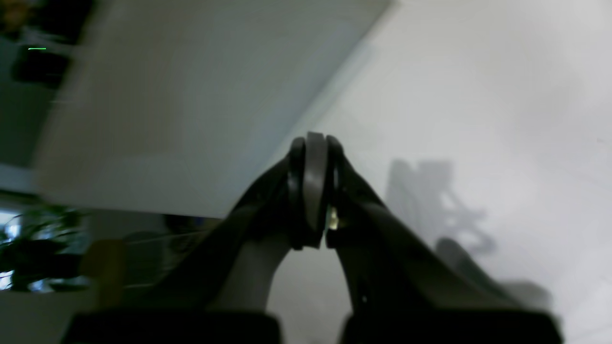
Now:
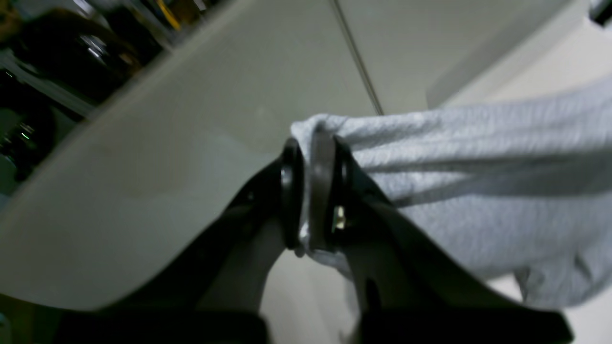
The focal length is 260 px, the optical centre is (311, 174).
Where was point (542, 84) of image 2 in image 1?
out of view
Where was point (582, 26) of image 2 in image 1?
out of view
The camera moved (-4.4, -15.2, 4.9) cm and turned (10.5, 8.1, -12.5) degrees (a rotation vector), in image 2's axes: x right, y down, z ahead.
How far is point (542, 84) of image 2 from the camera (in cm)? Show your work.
In image 1: out of view, so can't triangulate
Depth by eye ≈ 49.8 cm
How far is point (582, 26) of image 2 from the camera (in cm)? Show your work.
In image 1: out of view, so can't triangulate
Depth by eye ≈ 50.6 cm
